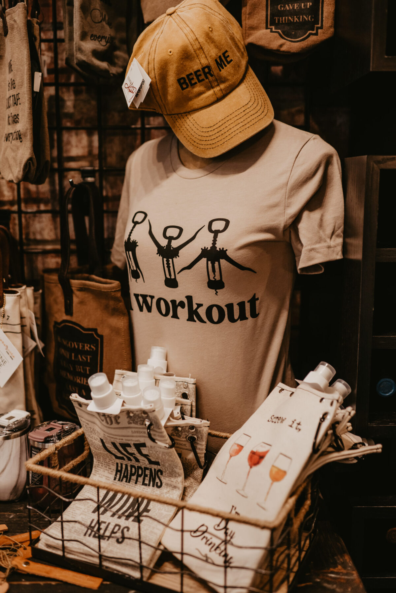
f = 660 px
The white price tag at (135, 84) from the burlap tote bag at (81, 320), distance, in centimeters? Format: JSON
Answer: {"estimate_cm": 43.7}
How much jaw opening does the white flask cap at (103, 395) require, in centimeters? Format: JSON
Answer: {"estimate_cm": 4.3}
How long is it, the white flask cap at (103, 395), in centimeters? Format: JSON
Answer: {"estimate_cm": 6.1}
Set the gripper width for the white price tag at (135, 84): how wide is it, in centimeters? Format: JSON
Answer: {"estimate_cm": 4.4}
